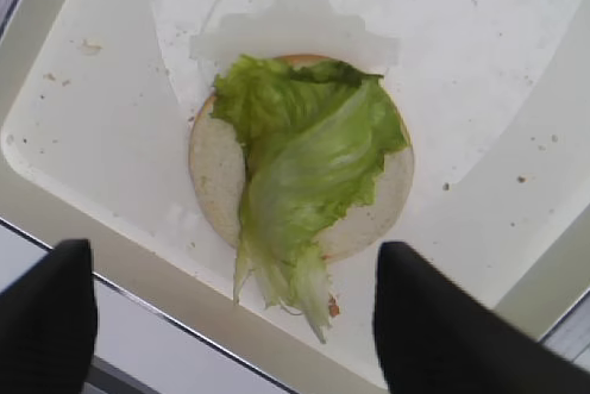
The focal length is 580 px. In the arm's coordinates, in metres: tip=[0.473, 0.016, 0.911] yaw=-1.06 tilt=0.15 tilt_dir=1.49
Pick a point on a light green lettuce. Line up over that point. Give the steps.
Light green lettuce: pixel (311, 156)
Going straight down, the gripper lands at: (270, 131)
Gap right in the image ~ 0.016 m
Gap up in the image ~ -0.007 m
Image right, in the arm's axes = (cos(yaw), sin(yaw)) = (cos(-1.06), sin(-1.06)) = (0.489, -0.872)
Image up, in the arm's axes = (-sin(yaw), cos(yaw)) = (0.872, 0.489)
Move = gap right * image right + gap up * image up = 0.016 * (0.489, -0.872) + (-0.007) * (0.872, 0.489) = (0.002, -0.017) m
Goal = tip + move = (0.473, 0.016) + (0.002, -0.017) = (0.475, -0.001) m
Distance to move = sqrt(0.002**2 + (-0.017)**2) = 0.017 m
Lined up before the move (within 0.02 m)? 0.017 < 0.02, so yes
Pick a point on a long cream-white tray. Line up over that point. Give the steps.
Long cream-white tray: pixel (79, 108)
Going straight down, the gripper lands at: (270, 131)
Gap right in the image ~ -0.086 m
Gap up in the image ~ -0.002 m
Image right, in the arm's axes = (cos(yaw), sin(yaw)) = (cos(-1.06), sin(-1.06)) = (0.489, -0.872)
Image up, in the arm's axes = (-sin(yaw), cos(yaw)) = (0.872, 0.489)
Move = gap right * image right + gap up * image up = -0.086 * (0.489, -0.872) + (-0.002) * (0.872, 0.489) = (-0.044, 0.074) m
Goal = tip + move = (0.473, 0.016) + (-0.044, 0.074) = (0.429, 0.090) m
Distance to move = sqrt((-0.044)**2 + 0.074**2) = 0.086 m
Lined up before the move (within 0.02 m)? 0.086 >= 0.02, so no
